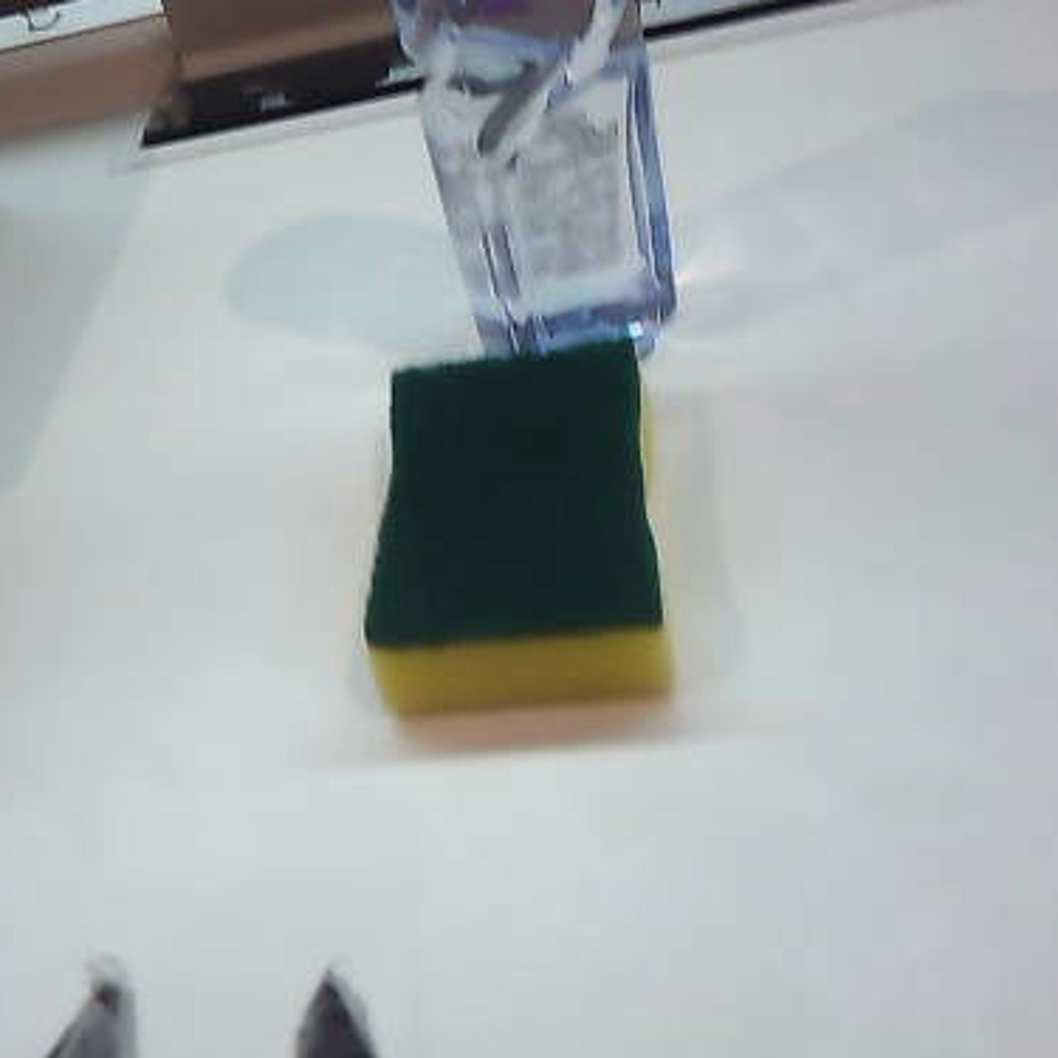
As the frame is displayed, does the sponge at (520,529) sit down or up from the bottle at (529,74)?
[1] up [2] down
[2] down
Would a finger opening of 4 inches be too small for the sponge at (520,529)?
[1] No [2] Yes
[1] No
